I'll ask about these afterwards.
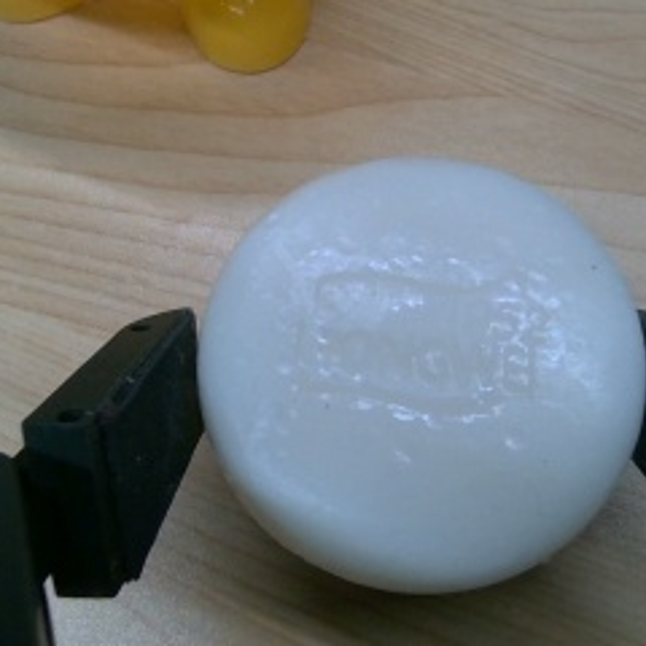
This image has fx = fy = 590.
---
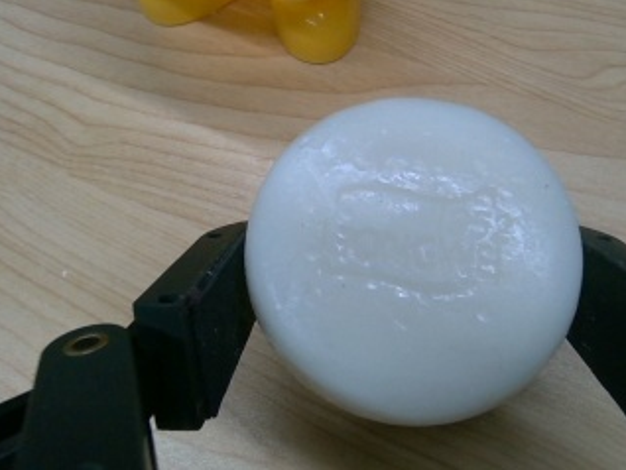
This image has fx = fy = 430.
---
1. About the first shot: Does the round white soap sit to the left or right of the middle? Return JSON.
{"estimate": "right"}
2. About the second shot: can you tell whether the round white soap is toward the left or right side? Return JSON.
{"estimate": "right"}
